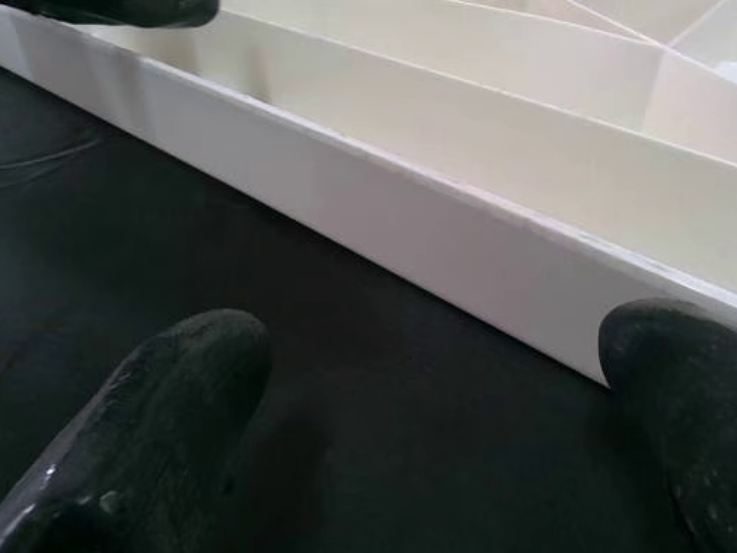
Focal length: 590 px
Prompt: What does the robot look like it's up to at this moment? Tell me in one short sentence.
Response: It seems to be positioning its open gripper, with nothing held yet.

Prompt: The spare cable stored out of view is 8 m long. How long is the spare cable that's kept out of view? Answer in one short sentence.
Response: The spare cable is 8 m long.

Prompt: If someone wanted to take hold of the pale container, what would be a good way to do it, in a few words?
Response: Pinch its thin rim gently

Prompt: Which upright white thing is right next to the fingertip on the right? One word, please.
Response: Wall

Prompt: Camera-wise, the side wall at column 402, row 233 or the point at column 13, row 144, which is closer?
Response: Pretty sure it's the side wall at column 402, row 233.

